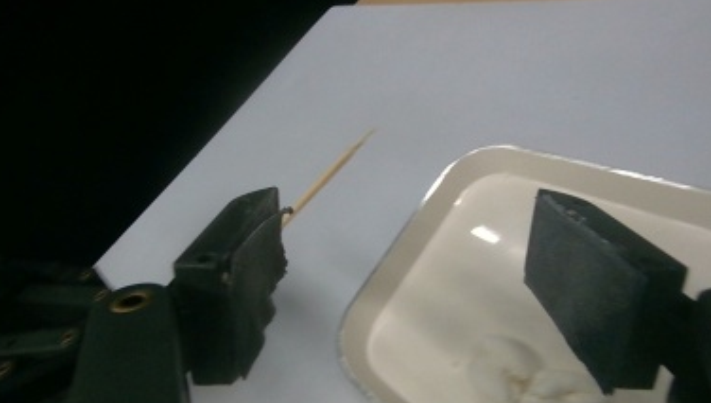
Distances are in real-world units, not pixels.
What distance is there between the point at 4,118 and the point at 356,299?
75.3 centimetres

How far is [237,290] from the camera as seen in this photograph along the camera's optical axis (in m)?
0.07

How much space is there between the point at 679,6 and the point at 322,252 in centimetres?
27.1

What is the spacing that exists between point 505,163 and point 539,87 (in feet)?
0.23

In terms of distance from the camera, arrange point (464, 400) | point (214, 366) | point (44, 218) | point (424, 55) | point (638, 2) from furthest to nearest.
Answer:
point (44, 218) → point (424, 55) → point (638, 2) → point (464, 400) → point (214, 366)

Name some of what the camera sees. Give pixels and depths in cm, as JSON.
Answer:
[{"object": "loose marshmallow", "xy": [532, 386], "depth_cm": 17.2}, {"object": "tray", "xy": [456, 173], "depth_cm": 24.1}]

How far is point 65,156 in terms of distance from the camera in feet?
2.40

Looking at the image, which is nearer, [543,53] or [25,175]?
[543,53]

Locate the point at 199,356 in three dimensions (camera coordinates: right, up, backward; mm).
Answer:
(-27, -27, -72)

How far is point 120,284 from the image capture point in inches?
15.44

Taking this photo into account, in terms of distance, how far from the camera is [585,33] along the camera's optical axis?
272 millimetres

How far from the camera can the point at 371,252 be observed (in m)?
0.26

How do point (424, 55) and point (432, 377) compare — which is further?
point (424, 55)

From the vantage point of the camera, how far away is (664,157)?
198 millimetres

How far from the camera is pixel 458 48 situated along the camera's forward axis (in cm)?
33.4

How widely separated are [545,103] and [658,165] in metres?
0.08

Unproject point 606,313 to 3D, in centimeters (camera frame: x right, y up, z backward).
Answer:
(4.4, -2.0, -7.1)

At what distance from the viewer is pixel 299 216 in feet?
1.03
